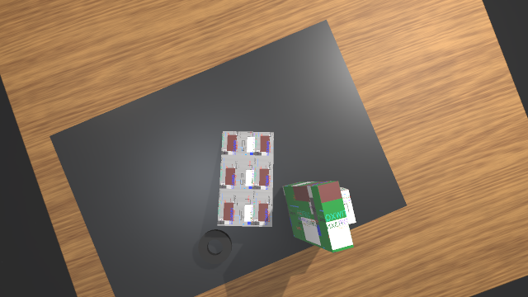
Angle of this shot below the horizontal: 88 deg
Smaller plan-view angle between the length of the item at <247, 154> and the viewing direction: 3 deg
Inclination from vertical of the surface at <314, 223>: 12 deg
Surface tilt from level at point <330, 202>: 12 deg
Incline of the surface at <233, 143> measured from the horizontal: 17 deg
